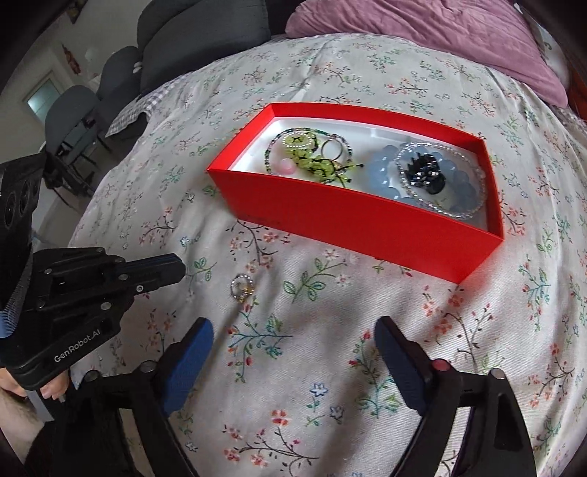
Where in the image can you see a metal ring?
[331,148]

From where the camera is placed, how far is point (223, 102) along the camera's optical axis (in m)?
0.295

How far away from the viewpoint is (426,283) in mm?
125

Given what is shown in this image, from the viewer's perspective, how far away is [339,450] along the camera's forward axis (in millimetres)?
93

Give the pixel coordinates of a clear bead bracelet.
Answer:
(454, 211)

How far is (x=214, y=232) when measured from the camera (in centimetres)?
18.1

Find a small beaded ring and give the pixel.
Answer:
(242, 288)

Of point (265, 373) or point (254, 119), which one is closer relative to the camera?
point (265, 373)

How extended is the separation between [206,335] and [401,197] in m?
0.123

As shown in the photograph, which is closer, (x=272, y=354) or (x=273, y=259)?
(x=272, y=354)

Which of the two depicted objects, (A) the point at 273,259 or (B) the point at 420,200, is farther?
(A) the point at 273,259

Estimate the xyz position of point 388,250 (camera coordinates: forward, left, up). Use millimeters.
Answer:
(128, -56, 5)

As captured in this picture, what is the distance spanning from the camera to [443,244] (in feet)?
0.323

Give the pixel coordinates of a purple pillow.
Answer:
[421, 36]

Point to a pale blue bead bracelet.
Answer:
[385, 168]

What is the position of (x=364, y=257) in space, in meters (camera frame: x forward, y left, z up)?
(0.144, -0.046, 0.001)

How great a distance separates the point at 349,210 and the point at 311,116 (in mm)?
106

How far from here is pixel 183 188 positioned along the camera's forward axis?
0.214 meters

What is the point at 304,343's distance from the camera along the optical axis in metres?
0.131

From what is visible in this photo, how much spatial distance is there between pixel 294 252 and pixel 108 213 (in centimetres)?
33.4

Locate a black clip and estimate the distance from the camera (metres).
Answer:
[425,175], 0.112 metres

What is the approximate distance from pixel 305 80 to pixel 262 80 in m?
0.092

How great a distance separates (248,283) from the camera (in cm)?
15.7
